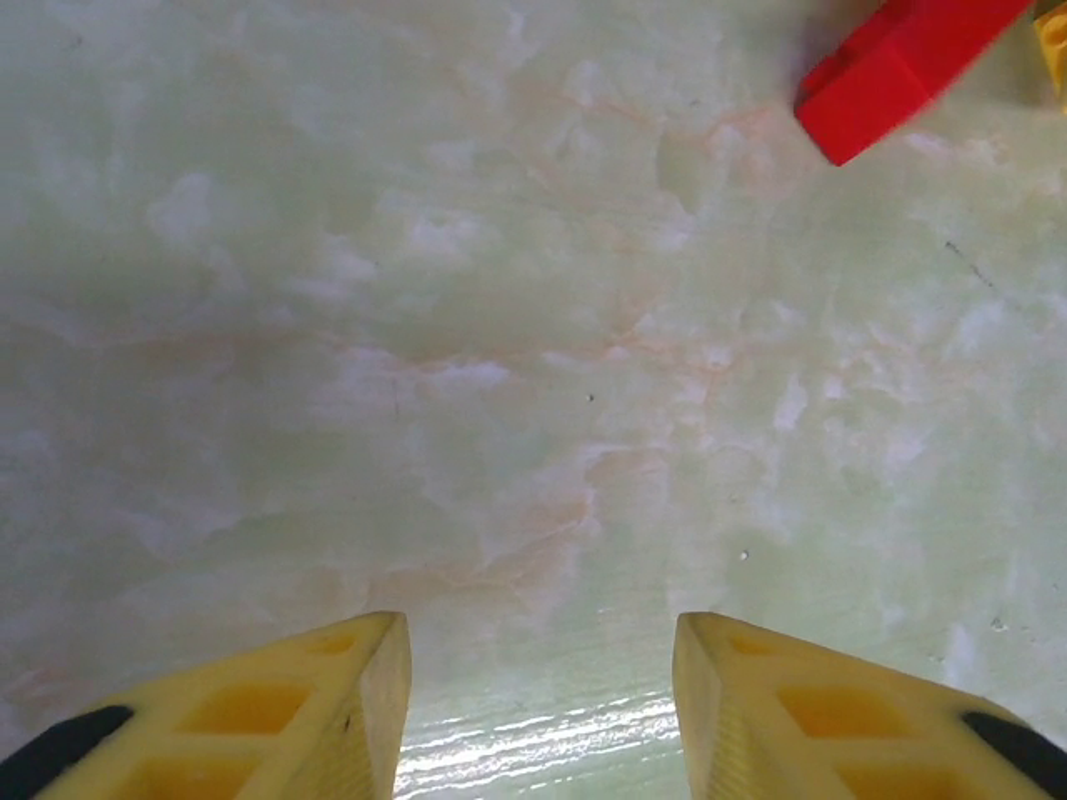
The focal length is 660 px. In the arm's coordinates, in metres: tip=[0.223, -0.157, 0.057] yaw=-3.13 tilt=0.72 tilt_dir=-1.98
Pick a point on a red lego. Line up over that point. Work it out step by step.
Red lego: at (912, 49)
Going straight down, the gripper lands at: (471, 567)
Gap right in the image ≈ 0.090 m
Gap up in the image ≈ 0.115 m
Image right, in the arm's axes = (cos(yaw), sin(yaw)) = (cos(-3.13), sin(-3.13)) = (-1.000, -0.012)
Image up, in the arm's axes = (-sin(yaw), cos(yaw)) = (0.012, -1.000)
Move = gap right * image right + gap up * image up = 0.090 * (-1.000, -0.012) + 0.115 * (0.012, -1.000) = (-0.089, -0.116) m
New position = tip + move = (0.223, -0.157) + (-0.089, -0.116) = (0.134, -0.273) m
Distance to move = sqrt((-0.089)^2 + (-0.116)^2) = 0.146 m
Lined up before the move (within 0.02 m)? 0.146 >= 0.02, so no
